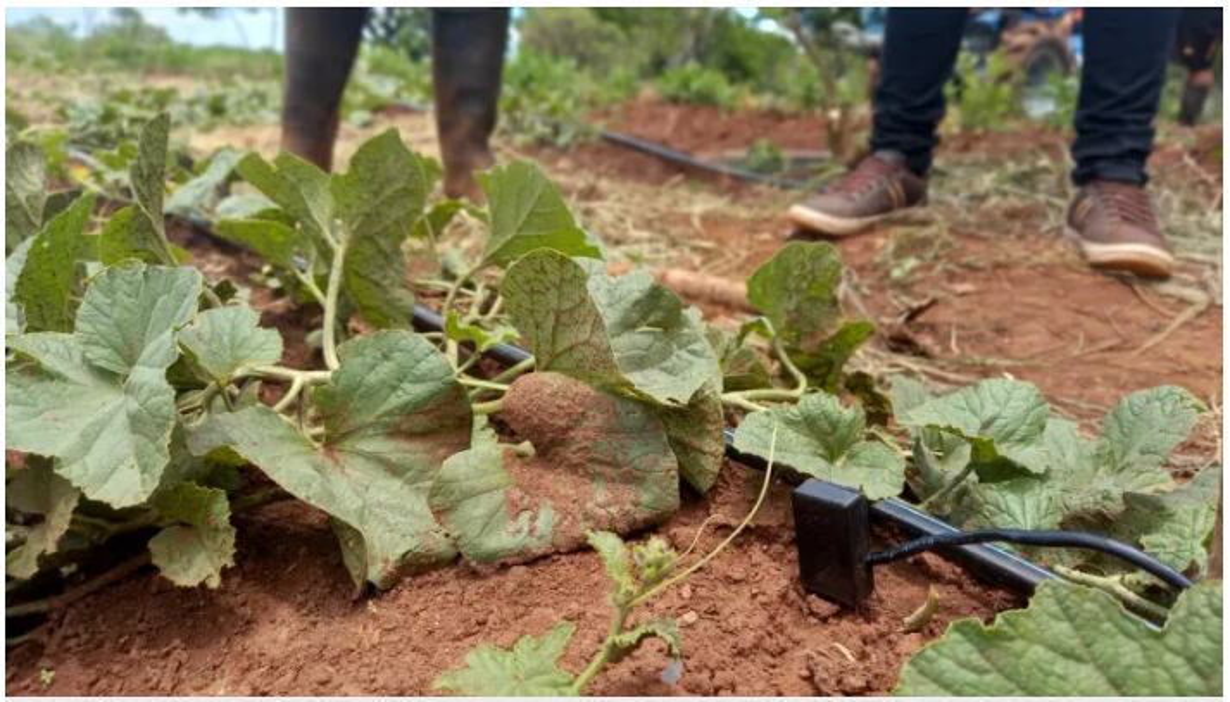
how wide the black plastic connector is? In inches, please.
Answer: 1.8
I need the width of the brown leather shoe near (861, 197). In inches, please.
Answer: 3.4
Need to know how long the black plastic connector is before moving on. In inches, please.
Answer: 3.1
